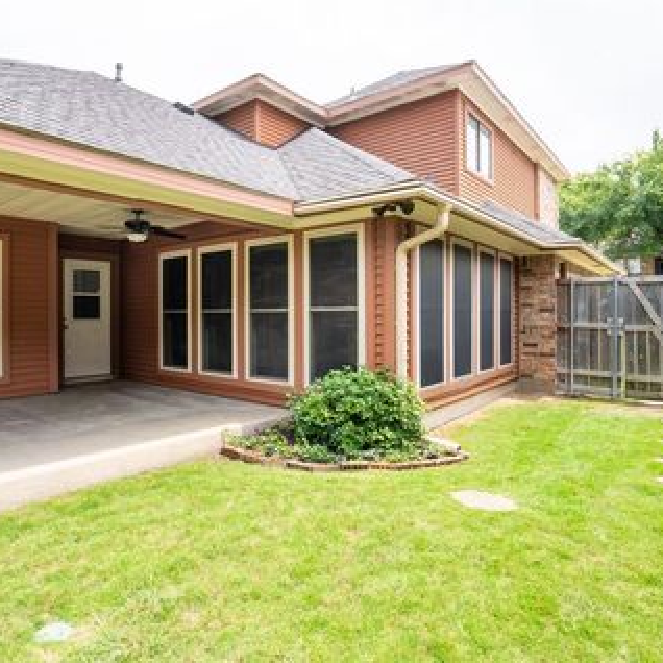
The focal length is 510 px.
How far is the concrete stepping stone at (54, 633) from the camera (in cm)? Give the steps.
Edges: (34, 633), (75, 630)
Real size ≈ 18.3 cm
Size in the image = √((75 - 34)² + (633 - 630)²) = 41 px
Depth = focal length × real size / size in the image = 510 × 18.3 / 41 = 227.6 cm
